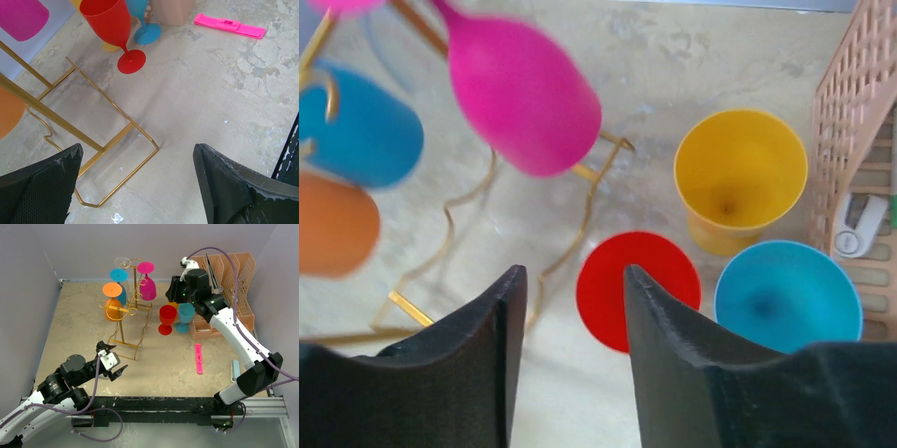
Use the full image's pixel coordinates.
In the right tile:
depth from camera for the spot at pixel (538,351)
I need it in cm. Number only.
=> 45.0
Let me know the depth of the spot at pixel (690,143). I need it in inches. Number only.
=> 11.5
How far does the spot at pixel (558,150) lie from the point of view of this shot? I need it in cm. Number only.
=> 27.3
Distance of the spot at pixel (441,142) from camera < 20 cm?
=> No
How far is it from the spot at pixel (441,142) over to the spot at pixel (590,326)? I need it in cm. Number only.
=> 38.2
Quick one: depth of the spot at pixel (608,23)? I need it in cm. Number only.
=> 51.4
